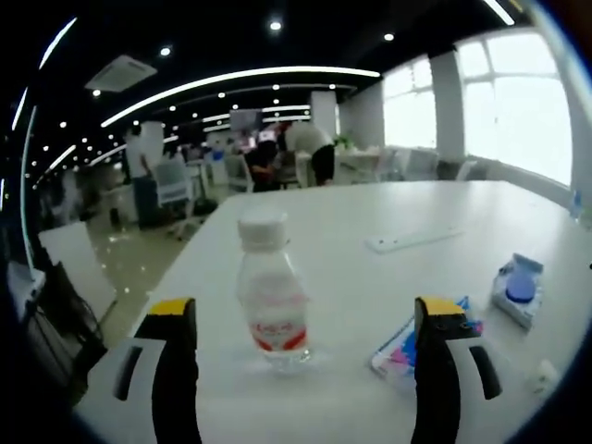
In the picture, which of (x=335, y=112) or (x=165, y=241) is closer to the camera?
(x=165, y=241)

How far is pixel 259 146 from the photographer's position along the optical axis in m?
2.39

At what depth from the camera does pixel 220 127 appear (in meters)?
4.98

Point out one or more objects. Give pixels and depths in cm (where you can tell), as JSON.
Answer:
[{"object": "white table", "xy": [351, 277], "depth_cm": 31.6}, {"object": "flat white strip", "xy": [411, 240], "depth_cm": 40.9}, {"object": "wipes pack", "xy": [518, 289]}, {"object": "clear water bottle", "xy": [271, 296]}, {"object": "blue tissue pack", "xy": [411, 340], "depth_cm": 17.4}]

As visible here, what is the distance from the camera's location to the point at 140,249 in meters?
2.18

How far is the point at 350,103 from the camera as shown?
5543 mm

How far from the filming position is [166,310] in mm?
73

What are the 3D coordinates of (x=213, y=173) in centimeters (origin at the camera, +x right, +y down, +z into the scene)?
(-198.6, -95.1, 389.1)

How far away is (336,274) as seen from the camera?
330 millimetres

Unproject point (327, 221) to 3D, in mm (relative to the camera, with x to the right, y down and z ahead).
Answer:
(66, 12, 550)

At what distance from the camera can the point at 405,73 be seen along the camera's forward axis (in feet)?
9.11

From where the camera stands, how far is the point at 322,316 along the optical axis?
0.24 meters

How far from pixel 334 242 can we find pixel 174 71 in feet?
13.08

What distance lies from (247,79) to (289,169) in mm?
2944

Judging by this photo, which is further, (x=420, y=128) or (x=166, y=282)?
(x=420, y=128)

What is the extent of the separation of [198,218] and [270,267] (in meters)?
3.05

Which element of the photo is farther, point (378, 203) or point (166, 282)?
point (378, 203)

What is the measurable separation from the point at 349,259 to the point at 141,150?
11.722 ft
